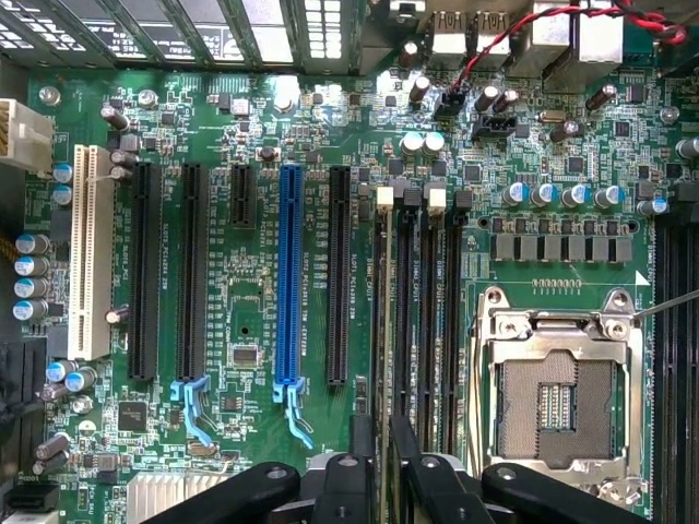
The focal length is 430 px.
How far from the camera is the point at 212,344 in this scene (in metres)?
0.187

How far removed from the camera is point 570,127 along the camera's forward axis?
7.07 inches

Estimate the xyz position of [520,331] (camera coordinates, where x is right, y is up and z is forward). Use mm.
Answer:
(74, -28, 185)

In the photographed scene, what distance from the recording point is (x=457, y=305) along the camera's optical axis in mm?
186

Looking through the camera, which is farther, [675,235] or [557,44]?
[675,235]

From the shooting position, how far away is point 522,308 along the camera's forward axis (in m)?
0.189

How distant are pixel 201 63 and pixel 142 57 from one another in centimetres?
2.5

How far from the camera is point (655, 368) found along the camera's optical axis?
189mm

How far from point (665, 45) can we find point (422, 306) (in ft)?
0.517

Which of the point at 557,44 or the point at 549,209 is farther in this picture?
the point at 549,209

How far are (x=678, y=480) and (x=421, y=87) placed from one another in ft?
0.672

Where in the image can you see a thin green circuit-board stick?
(382, 318)

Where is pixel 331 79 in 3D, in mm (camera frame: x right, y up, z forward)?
(-8, 83, 190)

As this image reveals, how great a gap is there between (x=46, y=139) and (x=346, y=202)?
0.128 m

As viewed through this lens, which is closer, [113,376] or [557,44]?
[557,44]

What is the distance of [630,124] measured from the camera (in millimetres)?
192

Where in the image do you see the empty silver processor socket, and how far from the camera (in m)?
(563,403), 0.187 m

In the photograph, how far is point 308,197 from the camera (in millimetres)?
189

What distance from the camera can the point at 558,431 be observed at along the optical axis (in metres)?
0.186
